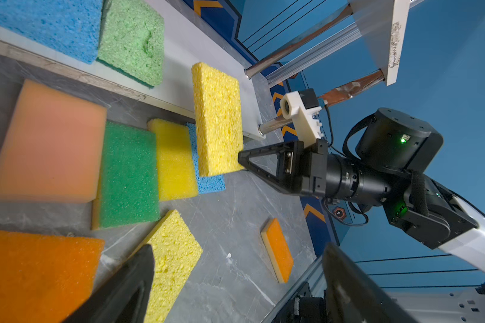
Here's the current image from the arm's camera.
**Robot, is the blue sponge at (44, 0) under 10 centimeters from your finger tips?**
No

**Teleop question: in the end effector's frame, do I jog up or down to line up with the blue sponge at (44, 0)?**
up

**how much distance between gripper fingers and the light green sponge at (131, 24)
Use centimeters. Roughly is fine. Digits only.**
27

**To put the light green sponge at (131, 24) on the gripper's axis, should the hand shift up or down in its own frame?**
up

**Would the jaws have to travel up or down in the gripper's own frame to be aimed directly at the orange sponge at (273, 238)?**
down

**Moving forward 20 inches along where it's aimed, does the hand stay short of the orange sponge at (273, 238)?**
No

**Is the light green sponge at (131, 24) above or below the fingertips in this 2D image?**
Above

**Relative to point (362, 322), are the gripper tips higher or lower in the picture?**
Higher

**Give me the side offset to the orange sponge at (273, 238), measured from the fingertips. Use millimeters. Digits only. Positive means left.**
-87

